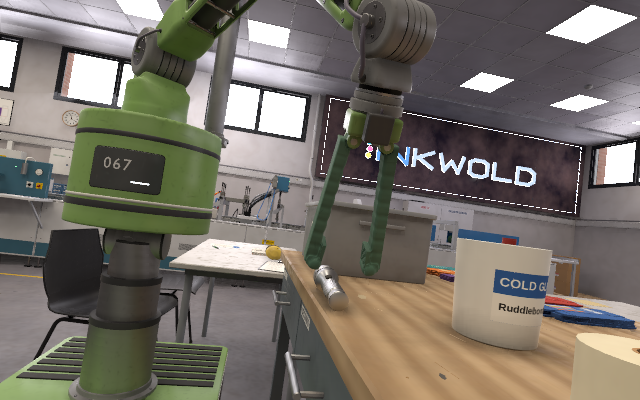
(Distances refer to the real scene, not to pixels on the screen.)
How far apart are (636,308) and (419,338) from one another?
7.939 ft

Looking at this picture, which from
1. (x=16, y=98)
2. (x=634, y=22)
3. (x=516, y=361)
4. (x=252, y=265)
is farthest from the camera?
(x=16, y=98)

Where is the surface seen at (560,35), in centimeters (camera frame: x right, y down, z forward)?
(291.8, -199.6, 426.9)

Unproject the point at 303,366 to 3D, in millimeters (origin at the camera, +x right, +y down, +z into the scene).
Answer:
(-31, 309, 653)

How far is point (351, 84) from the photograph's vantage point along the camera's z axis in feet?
21.43

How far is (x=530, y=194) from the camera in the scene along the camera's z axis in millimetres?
8100

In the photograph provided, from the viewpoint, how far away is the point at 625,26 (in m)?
3.95

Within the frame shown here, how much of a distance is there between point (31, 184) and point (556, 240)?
998.1cm

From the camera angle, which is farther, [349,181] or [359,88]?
[349,181]

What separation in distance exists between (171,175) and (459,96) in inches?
263.87

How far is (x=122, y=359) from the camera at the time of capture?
0.83 metres

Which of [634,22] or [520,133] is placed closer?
[634,22]

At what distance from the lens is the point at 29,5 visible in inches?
208.42

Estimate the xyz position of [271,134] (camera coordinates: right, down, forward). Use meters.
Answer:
(-0.992, -1.340, 7.200)

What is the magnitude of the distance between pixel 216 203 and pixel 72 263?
3199 mm

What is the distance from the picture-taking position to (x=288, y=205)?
723.0cm

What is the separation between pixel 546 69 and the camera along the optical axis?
5132mm

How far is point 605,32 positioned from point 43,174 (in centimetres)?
677.4

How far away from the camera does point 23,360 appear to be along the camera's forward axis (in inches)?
78.11

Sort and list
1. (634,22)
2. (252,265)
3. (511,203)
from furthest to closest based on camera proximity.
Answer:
(511,203)
(634,22)
(252,265)

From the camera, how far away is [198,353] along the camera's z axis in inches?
45.62

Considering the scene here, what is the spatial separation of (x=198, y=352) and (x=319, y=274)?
76.4cm
